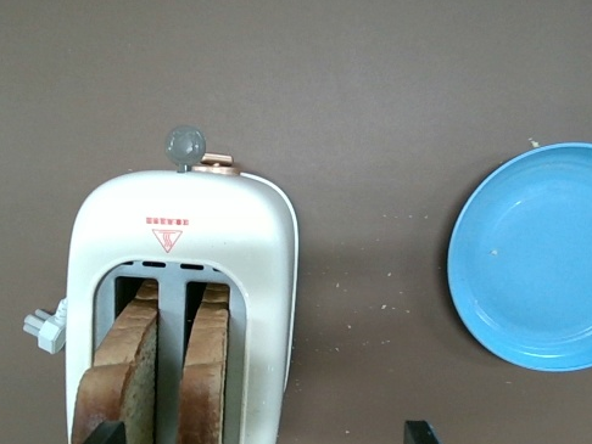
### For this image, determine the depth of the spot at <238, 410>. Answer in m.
0.275 metres

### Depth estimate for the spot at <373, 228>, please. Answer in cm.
42.3 centimetres

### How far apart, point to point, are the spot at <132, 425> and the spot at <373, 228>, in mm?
264 millimetres

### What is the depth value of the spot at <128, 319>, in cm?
25.5 centimetres

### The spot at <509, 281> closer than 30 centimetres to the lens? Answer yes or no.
no

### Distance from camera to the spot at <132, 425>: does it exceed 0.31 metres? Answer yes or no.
no

